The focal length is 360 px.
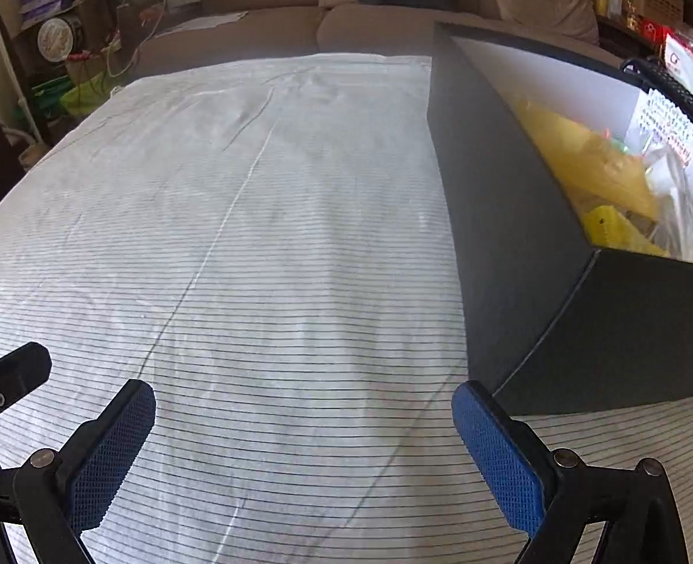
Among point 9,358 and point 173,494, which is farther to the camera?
point 173,494

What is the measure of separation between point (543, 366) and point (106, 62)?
146.3 cm

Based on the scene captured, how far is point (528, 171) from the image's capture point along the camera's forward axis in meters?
0.117

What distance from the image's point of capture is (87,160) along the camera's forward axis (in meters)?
0.343

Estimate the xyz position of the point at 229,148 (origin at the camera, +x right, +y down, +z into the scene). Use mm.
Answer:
(-115, -134, 329)

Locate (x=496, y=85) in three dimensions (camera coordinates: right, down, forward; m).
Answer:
(0.168, -0.207, 0.321)

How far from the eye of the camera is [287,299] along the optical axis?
212 millimetres

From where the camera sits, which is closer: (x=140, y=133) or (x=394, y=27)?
(x=140, y=133)

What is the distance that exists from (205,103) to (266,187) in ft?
0.788

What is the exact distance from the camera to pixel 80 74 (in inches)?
36.53

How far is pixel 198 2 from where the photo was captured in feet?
3.693

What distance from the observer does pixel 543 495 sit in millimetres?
59

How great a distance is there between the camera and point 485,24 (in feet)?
2.971

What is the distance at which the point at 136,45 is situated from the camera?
850 millimetres

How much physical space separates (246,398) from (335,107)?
13.30 inches

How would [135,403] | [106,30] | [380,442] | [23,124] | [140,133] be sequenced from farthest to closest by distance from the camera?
[106,30]
[23,124]
[140,133]
[380,442]
[135,403]

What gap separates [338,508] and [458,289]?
143 millimetres

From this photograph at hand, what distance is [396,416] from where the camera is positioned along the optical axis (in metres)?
0.166

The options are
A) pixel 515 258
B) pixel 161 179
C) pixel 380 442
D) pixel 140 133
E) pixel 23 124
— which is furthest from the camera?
pixel 23 124

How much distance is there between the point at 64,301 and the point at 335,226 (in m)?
0.212

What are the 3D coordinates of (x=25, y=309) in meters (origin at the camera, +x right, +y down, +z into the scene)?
(-0.251, 0.024, 0.199)

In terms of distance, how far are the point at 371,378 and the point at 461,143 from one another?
16.0 cm

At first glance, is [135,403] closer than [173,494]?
Yes
